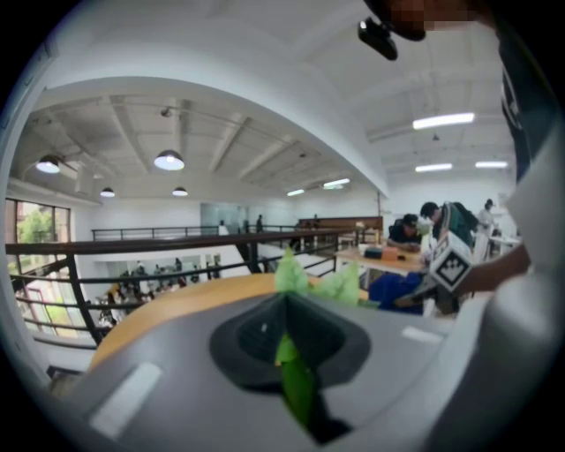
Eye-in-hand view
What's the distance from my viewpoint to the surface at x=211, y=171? 555 centimetres
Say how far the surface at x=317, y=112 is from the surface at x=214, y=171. 557 centimetres
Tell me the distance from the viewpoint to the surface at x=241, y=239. 94 centimetres
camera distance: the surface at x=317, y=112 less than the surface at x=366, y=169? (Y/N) Y
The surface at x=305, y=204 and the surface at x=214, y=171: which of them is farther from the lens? The surface at x=305, y=204
